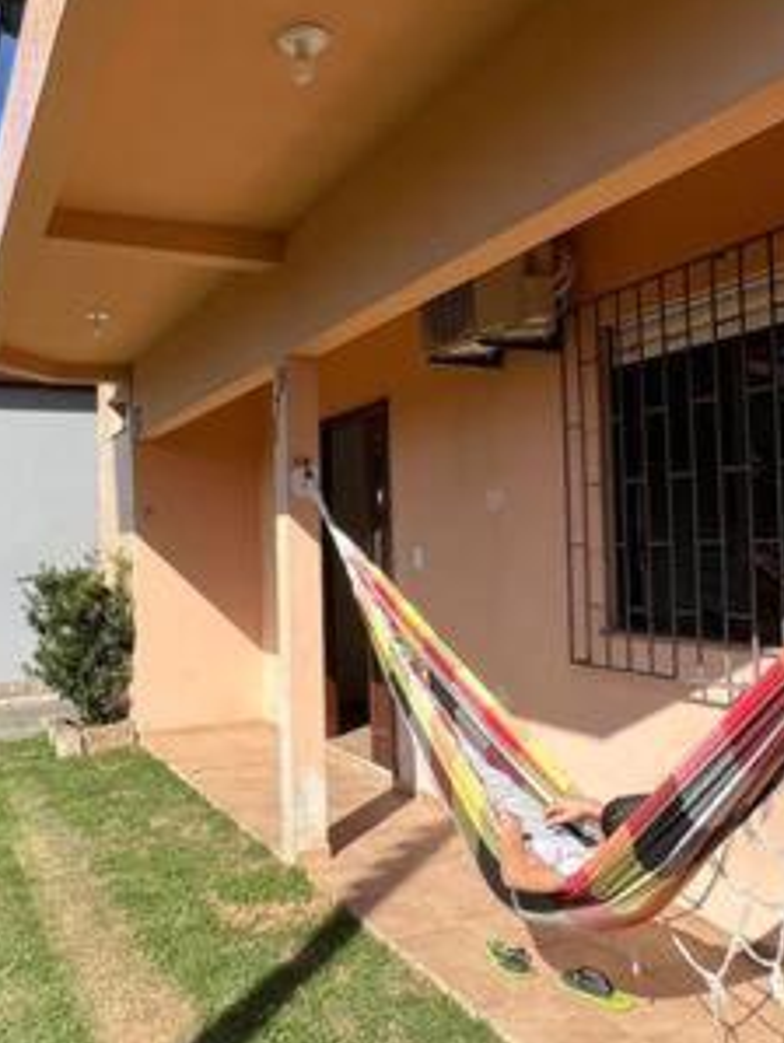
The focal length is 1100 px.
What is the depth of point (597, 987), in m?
3.564
